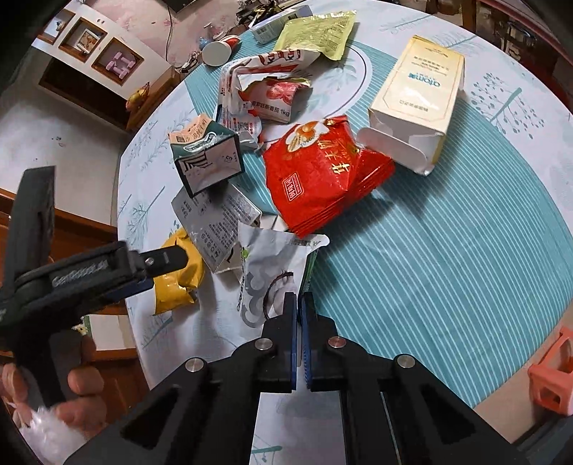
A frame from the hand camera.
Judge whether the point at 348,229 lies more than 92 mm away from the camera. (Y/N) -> Y
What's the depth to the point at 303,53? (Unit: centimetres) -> I'd estimate 17.1 cm.
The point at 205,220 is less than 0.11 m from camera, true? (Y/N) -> N
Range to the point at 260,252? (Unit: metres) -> The camera is 0.128 m from the point at 260,252.
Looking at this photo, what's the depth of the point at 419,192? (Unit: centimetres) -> 12.7 cm, roughly.
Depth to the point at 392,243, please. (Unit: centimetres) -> It's roughly 12.8 cm from the lens.
